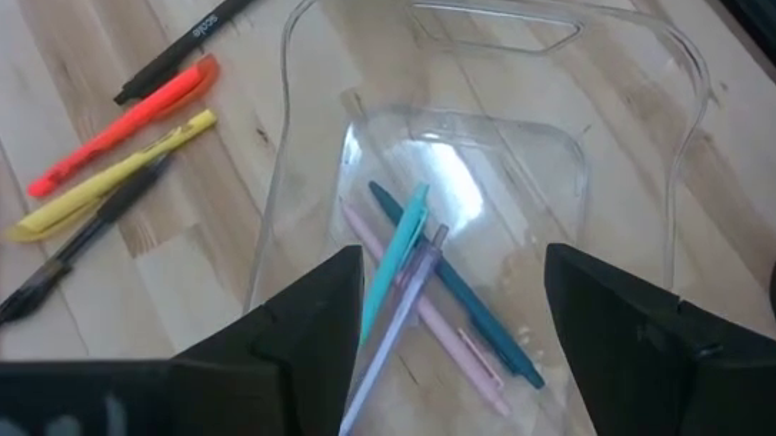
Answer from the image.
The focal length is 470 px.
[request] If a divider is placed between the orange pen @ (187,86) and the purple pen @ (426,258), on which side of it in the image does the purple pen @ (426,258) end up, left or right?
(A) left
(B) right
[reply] B
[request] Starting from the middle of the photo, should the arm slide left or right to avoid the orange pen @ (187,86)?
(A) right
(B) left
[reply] A
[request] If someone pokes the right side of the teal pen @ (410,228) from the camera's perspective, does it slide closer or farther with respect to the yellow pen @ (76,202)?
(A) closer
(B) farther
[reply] A
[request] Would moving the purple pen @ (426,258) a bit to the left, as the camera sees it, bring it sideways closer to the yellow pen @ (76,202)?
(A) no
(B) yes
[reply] B
